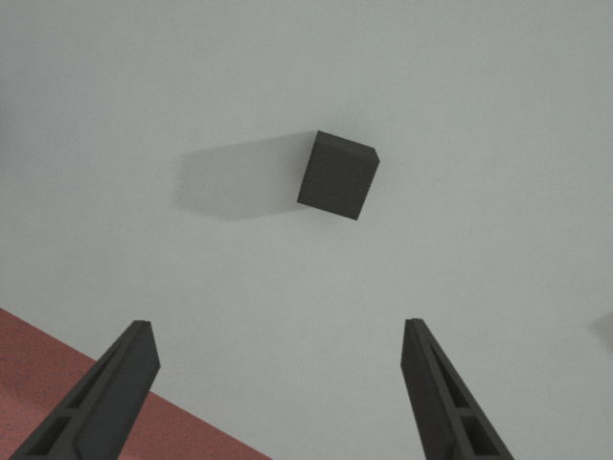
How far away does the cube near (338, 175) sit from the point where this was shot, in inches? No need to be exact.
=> 9 inches.
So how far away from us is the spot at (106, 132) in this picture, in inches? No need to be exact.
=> 10 inches.
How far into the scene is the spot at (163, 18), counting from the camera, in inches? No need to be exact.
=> 9 inches.
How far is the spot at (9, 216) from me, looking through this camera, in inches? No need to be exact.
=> 11 inches.
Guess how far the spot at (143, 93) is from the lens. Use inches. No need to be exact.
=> 10 inches.
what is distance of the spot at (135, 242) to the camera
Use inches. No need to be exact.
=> 12 inches.
